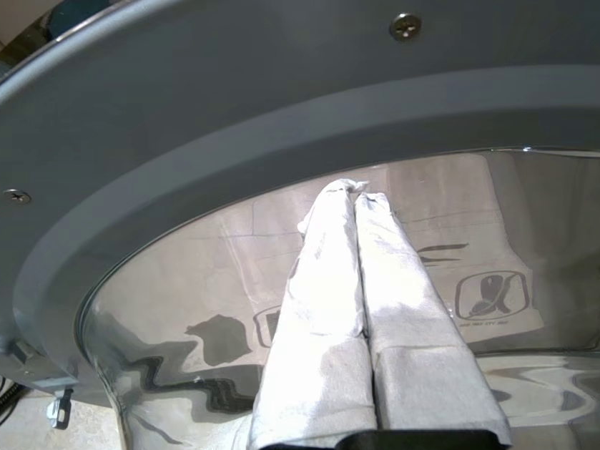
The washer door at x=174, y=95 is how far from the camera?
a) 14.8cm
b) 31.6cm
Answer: a) 14.8cm
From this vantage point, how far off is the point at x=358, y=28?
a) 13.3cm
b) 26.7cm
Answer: a) 13.3cm
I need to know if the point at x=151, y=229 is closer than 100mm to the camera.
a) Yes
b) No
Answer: b) No
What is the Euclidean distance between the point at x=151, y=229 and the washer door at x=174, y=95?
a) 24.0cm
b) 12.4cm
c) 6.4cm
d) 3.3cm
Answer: c) 6.4cm
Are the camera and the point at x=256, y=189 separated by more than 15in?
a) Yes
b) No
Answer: b) No
